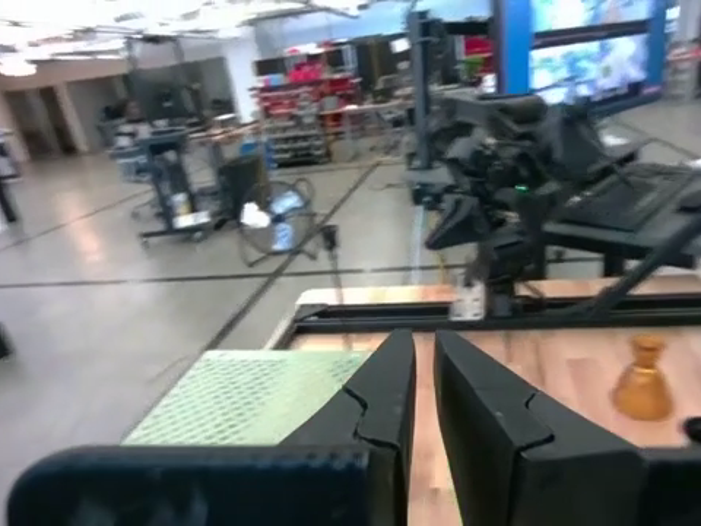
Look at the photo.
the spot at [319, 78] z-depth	560 cm
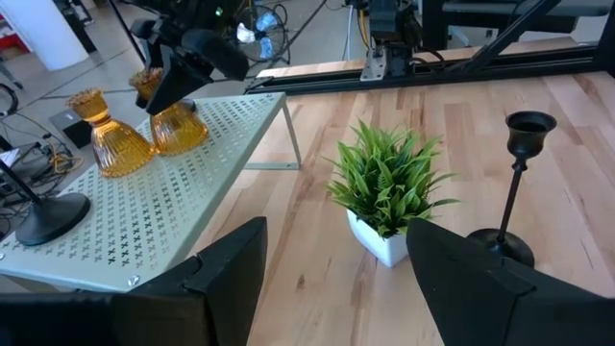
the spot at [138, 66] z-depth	428 cm
